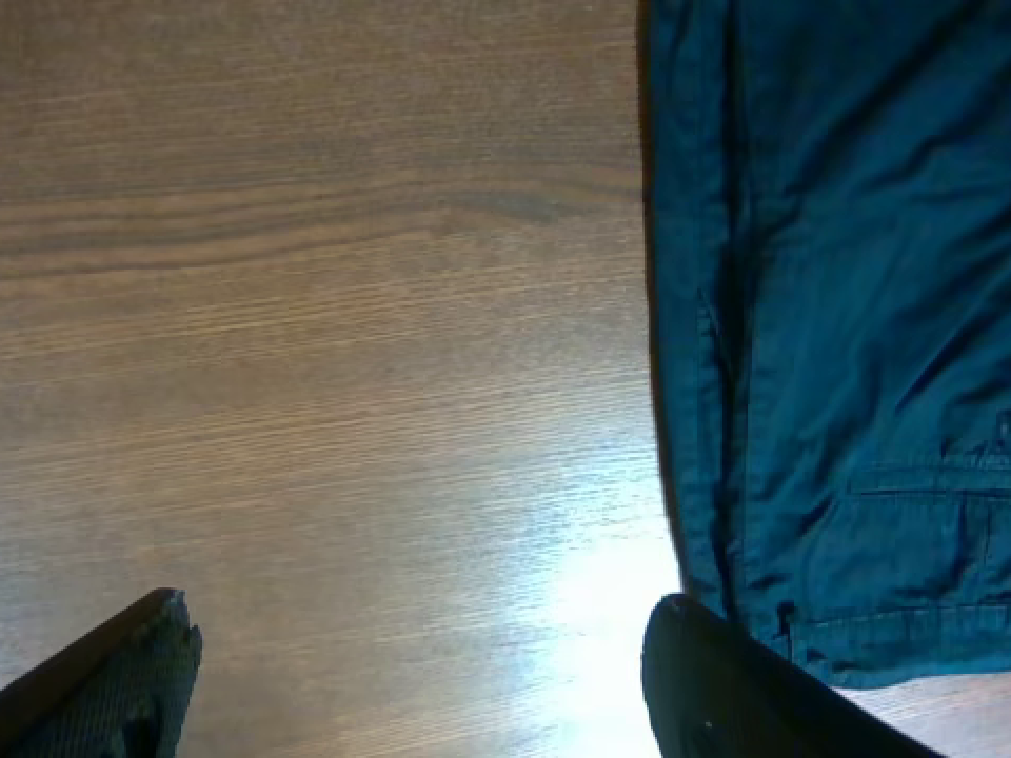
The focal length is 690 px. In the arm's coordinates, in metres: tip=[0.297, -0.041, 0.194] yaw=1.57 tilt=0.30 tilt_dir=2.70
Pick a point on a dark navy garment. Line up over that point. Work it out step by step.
Dark navy garment: pixel (875, 125)
Where the gripper would land: (358, 383)
Gap right in the image ≈ 0.216 m
Gap up in the image ≈ 0.110 m
Image right, in the arm's axes = (cos(yaw), sin(yaw)) = (cos(1.57), sin(1.57)) = (0.001, 1.000)
Image up, in the arm's axes = (-sin(yaw), cos(yaw)) = (-1.000, 0.001)
Move = gap right * image right + gap up * image up = 0.216 * (0.001, 1.000) + 0.110 * (-1.000, 0.001) = (-0.110, 0.216) m
New position = tip + move = (0.297, -0.041) + (-0.110, 0.216) = (0.187, 0.175) m
Length of the move = sqrt((-0.110)^2 + 0.216^2) = 0.242 m
Lined up before the move (within 0.02 m)? 0.242 >= 0.02, so no
